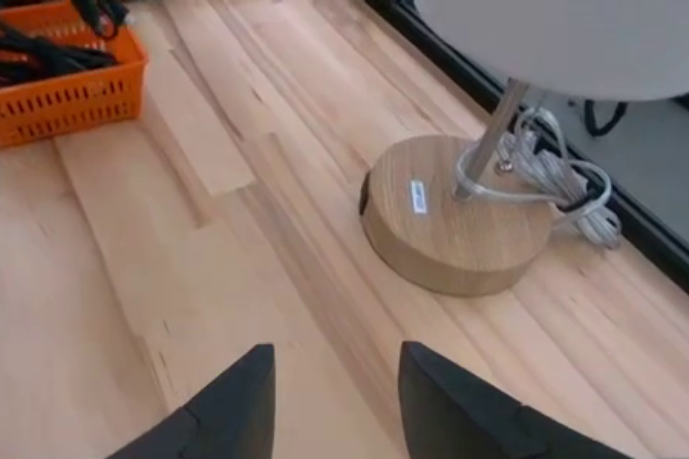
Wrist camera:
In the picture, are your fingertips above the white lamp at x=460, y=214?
No.

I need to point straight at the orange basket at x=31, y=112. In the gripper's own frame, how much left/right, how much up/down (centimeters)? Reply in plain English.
In the tool frame, pointing the fingers straight at the orange basket at x=31, y=112 calls for a shift of 21.6 cm left and 4.2 cm up.

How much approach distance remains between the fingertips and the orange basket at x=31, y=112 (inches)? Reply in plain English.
Depth-wise, along the approach, the orange basket at x=31, y=112 lies in front of the fingers by 12.1 in.

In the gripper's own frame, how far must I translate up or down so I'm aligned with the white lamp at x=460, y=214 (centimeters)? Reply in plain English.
The TCP, moving up or down in gripper coordinates to center on the white lamp at x=460, y=214, needs to go 2.8 cm down.

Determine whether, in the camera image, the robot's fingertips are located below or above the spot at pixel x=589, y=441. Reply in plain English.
In the camera image, the robot's fingertips are above the spot at pixel x=589, y=441.

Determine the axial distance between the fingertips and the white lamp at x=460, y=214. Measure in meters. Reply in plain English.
Along where the gripper points, the separation between its tips and the white lamp at x=460, y=214 is 0.260 m.

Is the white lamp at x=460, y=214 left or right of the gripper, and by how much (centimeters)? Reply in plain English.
Laterally, the white lamp at x=460, y=214 lies away from the gripper tips by 11.0 cm right.

